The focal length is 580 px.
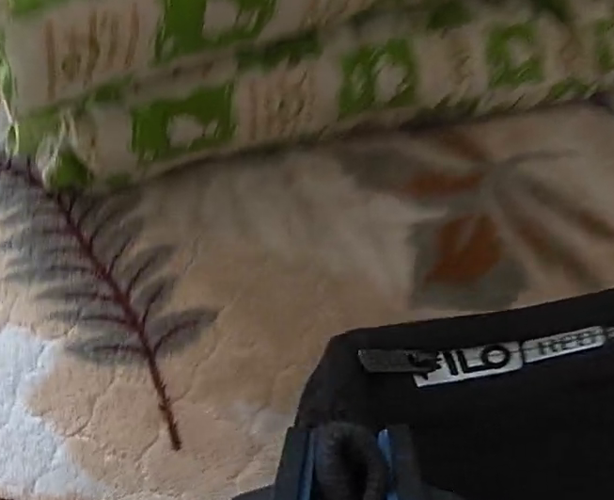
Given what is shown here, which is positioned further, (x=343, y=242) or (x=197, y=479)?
(x=343, y=242)

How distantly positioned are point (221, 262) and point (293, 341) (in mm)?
48

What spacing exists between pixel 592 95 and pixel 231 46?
264 mm

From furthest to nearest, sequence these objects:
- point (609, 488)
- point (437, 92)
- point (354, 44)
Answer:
point (437, 92)
point (354, 44)
point (609, 488)

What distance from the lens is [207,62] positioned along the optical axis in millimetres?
230

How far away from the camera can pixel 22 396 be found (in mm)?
199

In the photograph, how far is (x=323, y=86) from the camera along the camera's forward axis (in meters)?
0.26

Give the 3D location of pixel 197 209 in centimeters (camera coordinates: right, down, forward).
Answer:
(-5.0, -1.9, 26.0)

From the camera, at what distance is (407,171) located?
0.29 m

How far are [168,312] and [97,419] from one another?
0.168ft

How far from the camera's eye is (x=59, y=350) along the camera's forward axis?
0.21 metres

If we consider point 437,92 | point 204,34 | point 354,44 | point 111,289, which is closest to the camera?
point 204,34

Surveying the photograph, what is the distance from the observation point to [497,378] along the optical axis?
0.557ft

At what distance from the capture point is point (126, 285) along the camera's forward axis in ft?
0.76

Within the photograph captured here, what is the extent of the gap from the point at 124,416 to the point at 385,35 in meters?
0.20

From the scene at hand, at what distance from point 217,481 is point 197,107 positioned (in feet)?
0.48

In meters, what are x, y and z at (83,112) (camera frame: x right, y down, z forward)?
(-0.092, -0.057, 0.222)

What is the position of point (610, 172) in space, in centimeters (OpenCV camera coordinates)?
(17.9, -4.9, 30.8)

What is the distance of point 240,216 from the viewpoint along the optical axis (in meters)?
0.26

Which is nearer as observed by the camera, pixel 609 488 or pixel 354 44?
pixel 609 488

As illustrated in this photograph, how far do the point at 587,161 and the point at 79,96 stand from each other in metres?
0.27

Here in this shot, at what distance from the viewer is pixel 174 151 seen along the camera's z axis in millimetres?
247

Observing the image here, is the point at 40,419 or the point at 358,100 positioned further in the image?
the point at 358,100
